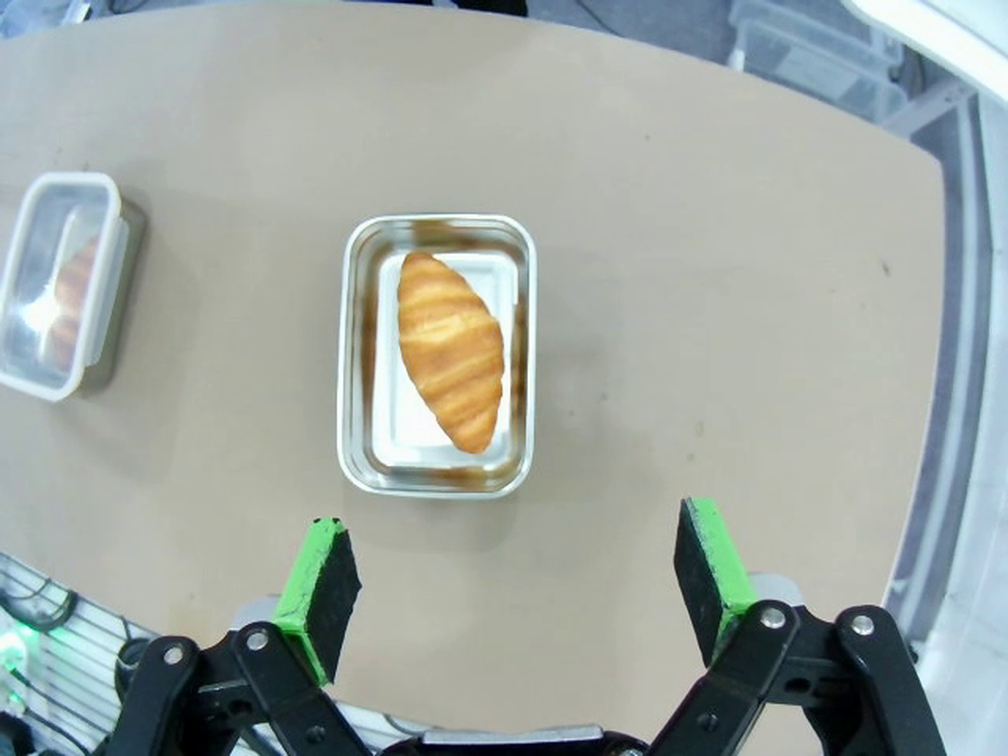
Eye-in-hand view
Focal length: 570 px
A gripper closing on the croissant at pixel (x=449, y=334) needs an opening of about 6.7 centimetres.
Looking at the croissant at pixel (x=449, y=334) and the container at pixel (x=74, y=243), what sits nearer the lens is the croissant.
Between the croissant at pixel (x=449, y=334) and the container at pixel (x=74, y=243), the distance is 39.0 centimetres.
